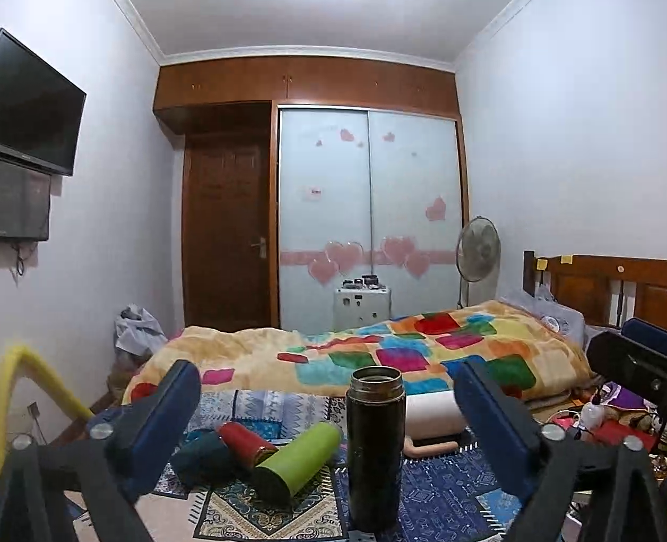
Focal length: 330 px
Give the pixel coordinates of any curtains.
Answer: not found
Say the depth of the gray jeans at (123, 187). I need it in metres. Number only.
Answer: no gray jeans in view
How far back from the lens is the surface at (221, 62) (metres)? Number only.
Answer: 2.16
